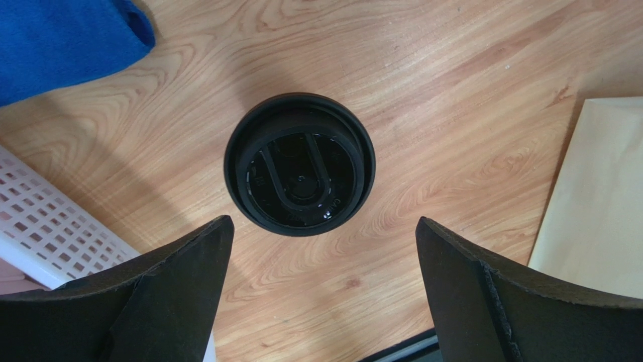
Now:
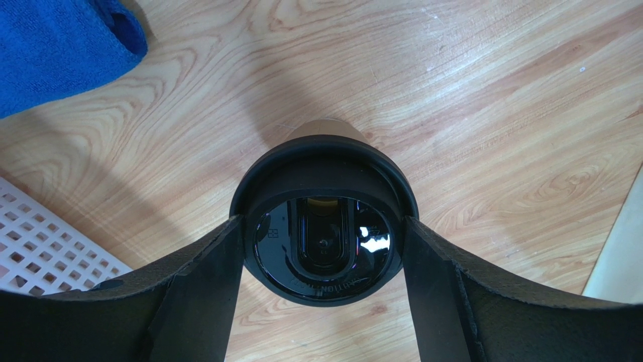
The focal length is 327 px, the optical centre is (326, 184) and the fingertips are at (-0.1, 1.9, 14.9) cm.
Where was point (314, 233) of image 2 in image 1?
[292, 172]
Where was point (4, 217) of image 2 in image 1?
[9, 191]
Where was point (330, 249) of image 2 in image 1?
[307, 183]
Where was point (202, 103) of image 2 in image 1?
[198, 91]
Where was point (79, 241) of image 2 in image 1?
[82, 215]
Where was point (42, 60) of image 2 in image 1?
[68, 48]
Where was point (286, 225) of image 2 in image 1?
[270, 170]
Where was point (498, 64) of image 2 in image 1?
[441, 61]
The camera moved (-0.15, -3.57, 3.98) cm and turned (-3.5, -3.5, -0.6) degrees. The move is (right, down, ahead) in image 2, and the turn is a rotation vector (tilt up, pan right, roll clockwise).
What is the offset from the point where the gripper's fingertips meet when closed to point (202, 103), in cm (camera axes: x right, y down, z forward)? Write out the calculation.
Match in image 1: (198, 91)
Lens distortion: small
Without the rotation = (198, 91) rotated by (3.5, 3.5, 0.6) degrees = (219, 70)
Disparity in y = 70 − 103 = -33 px
Pixels from centre = 70 − 184 = -114 px
Depth = (focal length × move down − pixels from centre × move ahead) / disparity = (327 × (-3.57) − (-114) × 3.98) / (-33) = (-1167.39 − (-453.72)) / (-33) = -713.67 / (-33) = 21.6 cm
Right of the camera = (x − centre x) × depth / focal length = (202 − 326) × 21.6 / 327 = -8.2 cm
Down from the camera = (y − centre y) × depth / focal length = (103 − 184) × 21.6 / 327 = -5.4 cm
Offset = (right, down, depth) − fingertips = (-8.2, -5.4, 21.6) − (-0.1, 1.9, 14.9) = (-8.1, -7.3, 6.7) cm
Between the fingers? no
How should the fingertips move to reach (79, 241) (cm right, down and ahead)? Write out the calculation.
Match in image 1: (82, 215)
Lens distortion: small
Without the rotation = (82, 215) rotated by (3.5, 3.5, 0.6) degrees = (112, 192)
Disparity in y = 192 − 241 = -49 px
Pixels from centre = 192 − 184 = 8 px
Depth = (focal length × move down − pixels from centre × move ahead) / disparity = (327 × (-3.57) − 8 × 3.98) / (-49) = (-1167.39 − 31.84) / (-49) = -1199.23 / (-49) = 24.5 cm
Right of the camera ≈ -18.7 cm
Down from the camera ≈ 4.4 cm
Offset = (right, down, depth) − fingertips = (-18.7, 4.4, 24.5) − (-0.1, 1.9, 14.9) = (-18.6, 2.5, 9.6) cm
Between the fingers? no
